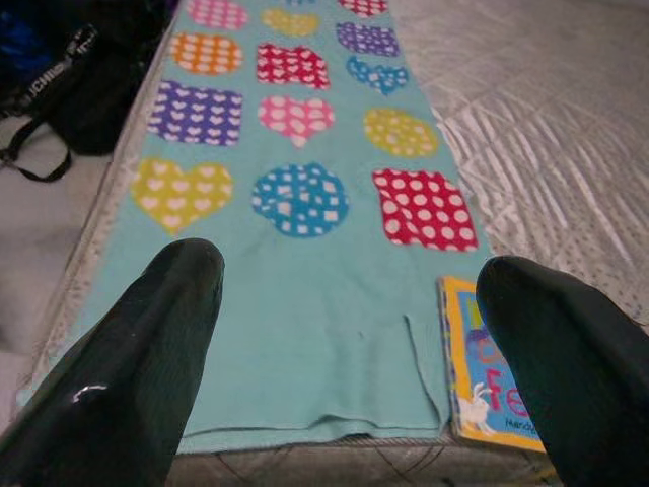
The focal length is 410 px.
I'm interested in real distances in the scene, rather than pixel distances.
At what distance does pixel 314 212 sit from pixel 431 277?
0.553 ft

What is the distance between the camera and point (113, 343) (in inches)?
2.40

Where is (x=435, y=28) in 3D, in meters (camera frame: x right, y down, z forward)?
(0.258, -0.529, 1.009)

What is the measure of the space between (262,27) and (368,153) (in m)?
0.405

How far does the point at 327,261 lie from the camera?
0.493 metres

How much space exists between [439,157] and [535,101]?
35.0 centimetres

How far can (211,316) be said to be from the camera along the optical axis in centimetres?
9.3

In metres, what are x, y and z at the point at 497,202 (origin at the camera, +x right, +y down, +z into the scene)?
(0.256, -0.065, 0.634)

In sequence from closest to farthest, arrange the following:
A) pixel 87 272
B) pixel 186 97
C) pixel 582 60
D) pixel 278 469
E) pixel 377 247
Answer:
pixel 278 469
pixel 87 272
pixel 377 247
pixel 186 97
pixel 582 60

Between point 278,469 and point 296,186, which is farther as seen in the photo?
point 296,186

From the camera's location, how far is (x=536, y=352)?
0.259ft

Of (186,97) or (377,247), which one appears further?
(186,97)

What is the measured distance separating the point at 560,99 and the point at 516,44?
0.830 feet

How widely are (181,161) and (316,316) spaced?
11.18 inches

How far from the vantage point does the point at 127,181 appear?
1.672ft

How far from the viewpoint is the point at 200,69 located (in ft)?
2.281

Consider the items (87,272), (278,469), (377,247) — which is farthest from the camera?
(377,247)

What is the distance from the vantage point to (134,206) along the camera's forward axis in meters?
0.489

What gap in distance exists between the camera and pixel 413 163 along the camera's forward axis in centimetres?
64.5

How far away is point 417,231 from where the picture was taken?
0.552 meters

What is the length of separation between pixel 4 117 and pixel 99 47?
348 millimetres

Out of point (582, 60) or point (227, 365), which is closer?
point (227, 365)

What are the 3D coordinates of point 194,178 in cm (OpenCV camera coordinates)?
(-17.7, -8.7, 53.8)
